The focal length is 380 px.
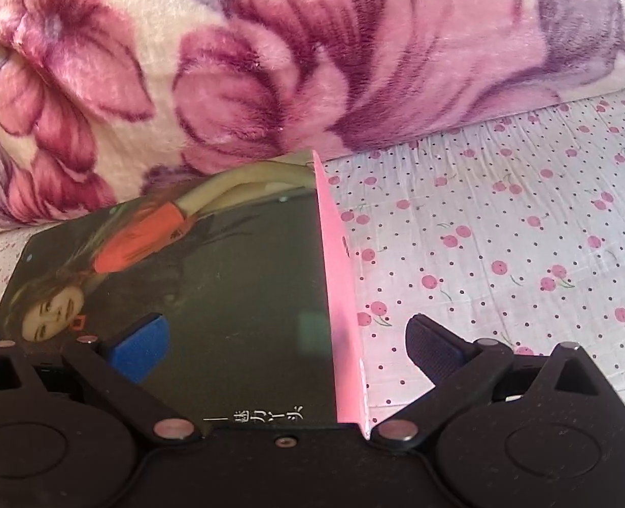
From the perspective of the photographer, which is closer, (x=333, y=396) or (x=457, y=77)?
(x=333, y=396)

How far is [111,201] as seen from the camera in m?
0.46

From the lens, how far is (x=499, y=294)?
25.8cm

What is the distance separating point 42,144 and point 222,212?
38.8 cm

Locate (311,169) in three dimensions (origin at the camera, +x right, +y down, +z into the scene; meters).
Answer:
(0.000, -0.054, 0.239)

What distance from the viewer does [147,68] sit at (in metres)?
0.33

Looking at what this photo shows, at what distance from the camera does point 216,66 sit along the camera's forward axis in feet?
1.03

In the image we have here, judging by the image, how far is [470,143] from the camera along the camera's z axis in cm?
36.8

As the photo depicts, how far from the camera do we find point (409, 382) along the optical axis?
242 millimetres

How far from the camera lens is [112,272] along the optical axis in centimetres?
21.6

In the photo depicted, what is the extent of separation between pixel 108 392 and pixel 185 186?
0.747ft

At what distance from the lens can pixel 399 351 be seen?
0.26m

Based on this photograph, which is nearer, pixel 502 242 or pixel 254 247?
pixel 254 247

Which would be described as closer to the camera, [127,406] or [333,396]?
[127,406]

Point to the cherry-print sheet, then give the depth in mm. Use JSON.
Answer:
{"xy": [539, 259], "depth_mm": 261}

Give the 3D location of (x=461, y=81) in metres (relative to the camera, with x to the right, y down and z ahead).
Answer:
(0.146, -0.162, 0.316)

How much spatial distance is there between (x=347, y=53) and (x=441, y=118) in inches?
4.75

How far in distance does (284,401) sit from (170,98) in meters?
0.32
